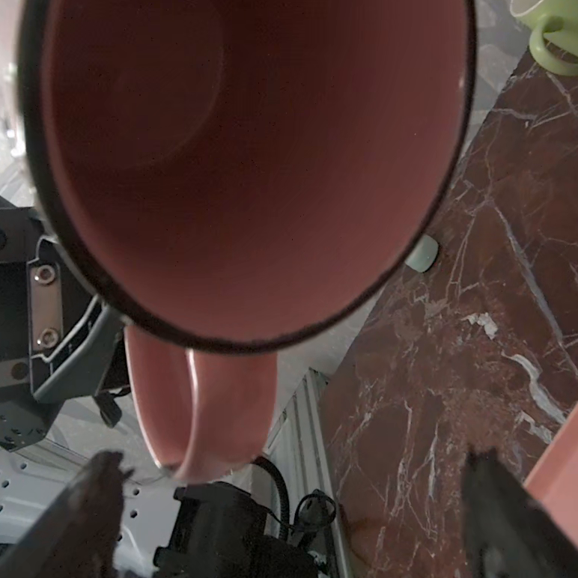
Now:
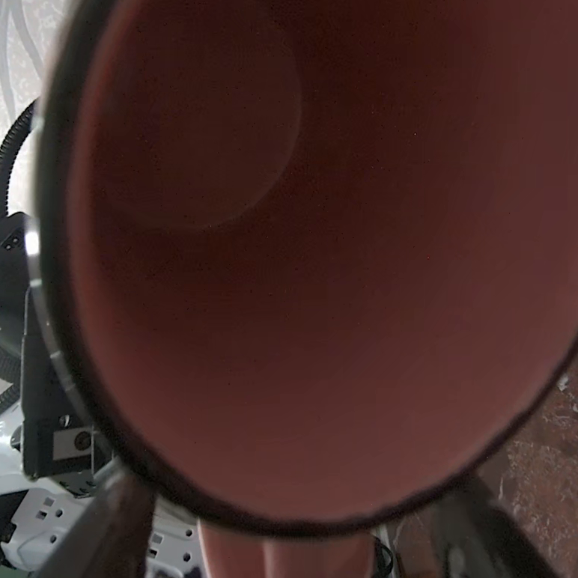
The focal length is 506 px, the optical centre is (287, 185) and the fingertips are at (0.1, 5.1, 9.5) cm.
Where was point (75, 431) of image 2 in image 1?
[12, 363]
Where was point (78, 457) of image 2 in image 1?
[15, 386]
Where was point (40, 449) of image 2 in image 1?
out of view
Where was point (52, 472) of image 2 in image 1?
out of view
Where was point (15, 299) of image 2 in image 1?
out of view
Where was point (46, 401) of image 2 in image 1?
out of view
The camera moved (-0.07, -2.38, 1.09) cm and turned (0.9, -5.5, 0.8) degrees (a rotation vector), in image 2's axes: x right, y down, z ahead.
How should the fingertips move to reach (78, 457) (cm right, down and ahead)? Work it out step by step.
Match in image 1: (15, 386)
Lens distortion: small, but non-square pixels can throw off triangulation
Estimated depth ≈ 17.8 cm
Right of the camera ≈ -7.4 cm
Down from the camera ≈ 8.9 cm
Offset = (right, down, depth) - fingertips = (-7.4, 8.9, 17.8) - (0.1, 5.1, 9.5) = (-7.5, 3.8, 8.3) cm
Would closing now pinch that exact spot? no
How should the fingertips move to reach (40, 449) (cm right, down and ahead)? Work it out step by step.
Match in image 1: out of view, so can't triangulate
Estimated depth ≈ 17.5 cm
Right of the camera ≈ -8.5 cm
Down from the camera ≈ 8.5 cm
Offset = (right, down, depth) - fingertips = (-8.5, 8.5, 17.5) - (0.1, 5.1, 9.5) = (-8.6, 3.4, 8.0) cm
Would closing now pinch that exact spot? no
